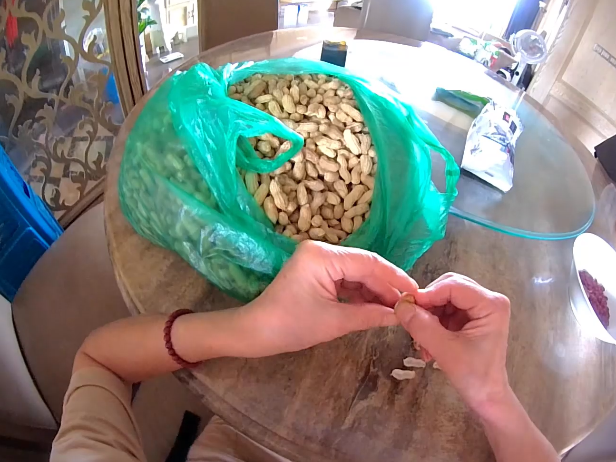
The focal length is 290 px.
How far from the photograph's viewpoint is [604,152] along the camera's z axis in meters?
0.78

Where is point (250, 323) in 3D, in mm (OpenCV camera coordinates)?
(-40, 62, 191)

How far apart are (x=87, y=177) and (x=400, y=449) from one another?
1.56m

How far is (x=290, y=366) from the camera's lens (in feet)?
0.85

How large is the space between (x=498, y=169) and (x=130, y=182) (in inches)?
19.11

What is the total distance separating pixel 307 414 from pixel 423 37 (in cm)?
180.0

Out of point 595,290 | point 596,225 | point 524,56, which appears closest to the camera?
point 595,290

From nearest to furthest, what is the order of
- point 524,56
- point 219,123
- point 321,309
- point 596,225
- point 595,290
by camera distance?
point 321,309 → point 219,123 → point 595,290 → point 596,225 → point 524,56

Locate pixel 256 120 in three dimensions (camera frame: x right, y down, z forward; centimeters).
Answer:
(-4.4, -9.1, 22.7)

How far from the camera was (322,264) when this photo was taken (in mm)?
184

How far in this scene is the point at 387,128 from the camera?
30.2 cm

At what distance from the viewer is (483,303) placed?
0.561 ft

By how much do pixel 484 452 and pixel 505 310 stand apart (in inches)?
7.14

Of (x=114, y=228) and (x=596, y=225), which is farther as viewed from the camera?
(x=596, y=225)

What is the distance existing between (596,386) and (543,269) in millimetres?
215

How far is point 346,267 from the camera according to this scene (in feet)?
0.61

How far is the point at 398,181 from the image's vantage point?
0.29 metres

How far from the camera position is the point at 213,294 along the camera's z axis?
29.9 centimetres

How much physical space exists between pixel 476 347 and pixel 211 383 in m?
0.23

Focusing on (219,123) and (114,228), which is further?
(114,228)

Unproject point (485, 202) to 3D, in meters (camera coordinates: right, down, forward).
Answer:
(0.285, -0.052, 0.410)

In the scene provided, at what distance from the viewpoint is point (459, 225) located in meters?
0.39
